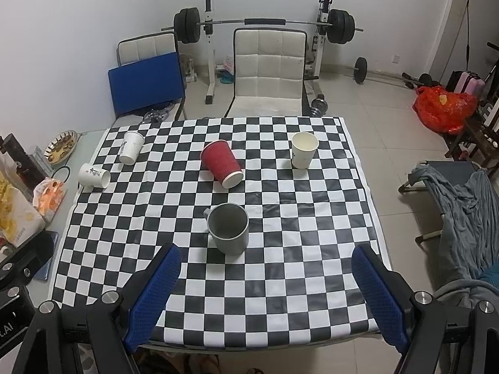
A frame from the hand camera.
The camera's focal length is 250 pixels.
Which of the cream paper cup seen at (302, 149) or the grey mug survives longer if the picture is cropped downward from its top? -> The grey mug
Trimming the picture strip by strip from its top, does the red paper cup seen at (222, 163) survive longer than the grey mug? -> No
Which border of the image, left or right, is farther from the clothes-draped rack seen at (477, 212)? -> Left
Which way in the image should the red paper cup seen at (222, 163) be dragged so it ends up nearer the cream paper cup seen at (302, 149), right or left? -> Right
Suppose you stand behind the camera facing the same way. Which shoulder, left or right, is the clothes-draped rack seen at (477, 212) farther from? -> Left
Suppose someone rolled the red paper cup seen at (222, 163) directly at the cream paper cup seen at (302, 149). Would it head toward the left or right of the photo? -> Right
